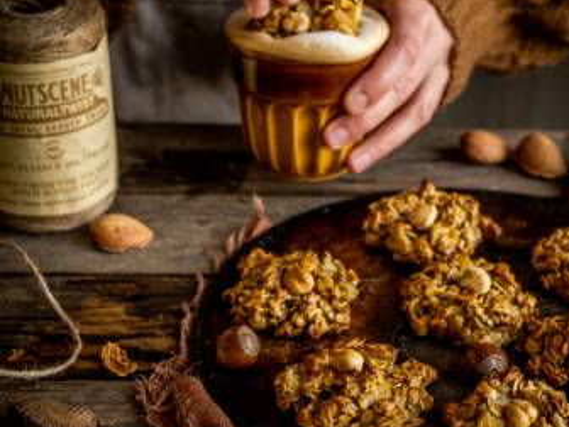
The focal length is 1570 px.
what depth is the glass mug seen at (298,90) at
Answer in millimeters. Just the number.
819
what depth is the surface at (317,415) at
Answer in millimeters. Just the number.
691
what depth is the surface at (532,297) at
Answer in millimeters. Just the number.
771
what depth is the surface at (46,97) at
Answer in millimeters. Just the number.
777
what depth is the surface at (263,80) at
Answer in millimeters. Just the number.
820
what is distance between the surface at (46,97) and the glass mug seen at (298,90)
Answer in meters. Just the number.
0.131
